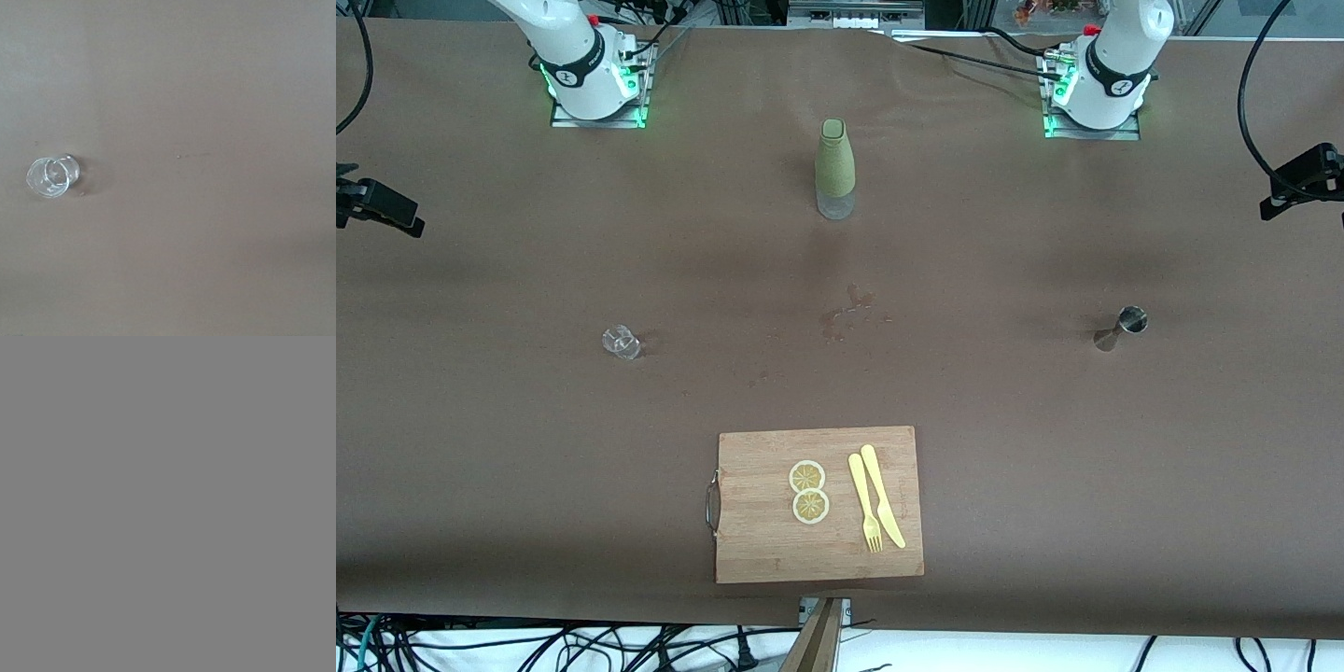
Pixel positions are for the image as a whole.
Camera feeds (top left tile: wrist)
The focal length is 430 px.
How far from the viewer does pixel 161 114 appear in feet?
1.779

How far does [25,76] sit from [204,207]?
28.1cm

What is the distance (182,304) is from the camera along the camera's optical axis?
58.1 centimetres

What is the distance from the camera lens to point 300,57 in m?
0.524

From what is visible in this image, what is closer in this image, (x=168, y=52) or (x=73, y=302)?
(x=168, y=52)

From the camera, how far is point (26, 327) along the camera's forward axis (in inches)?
23.45

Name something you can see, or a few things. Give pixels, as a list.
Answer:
- small clear glass (52, 176)

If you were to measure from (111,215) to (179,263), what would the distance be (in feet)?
0.371

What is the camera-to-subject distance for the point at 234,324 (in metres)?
0.582

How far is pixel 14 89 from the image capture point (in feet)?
1.788

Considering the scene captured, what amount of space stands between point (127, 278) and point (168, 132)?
8.15 inches

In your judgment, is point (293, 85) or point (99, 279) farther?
point (99, 279)

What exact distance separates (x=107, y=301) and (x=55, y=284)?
0.076 m

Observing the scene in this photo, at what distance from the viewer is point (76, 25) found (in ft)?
1.739

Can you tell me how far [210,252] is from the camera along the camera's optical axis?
1.861 feet

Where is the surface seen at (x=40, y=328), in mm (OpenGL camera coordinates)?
(-183, -230, -595)

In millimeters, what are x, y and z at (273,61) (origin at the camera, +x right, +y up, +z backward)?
(130, 130, -527)
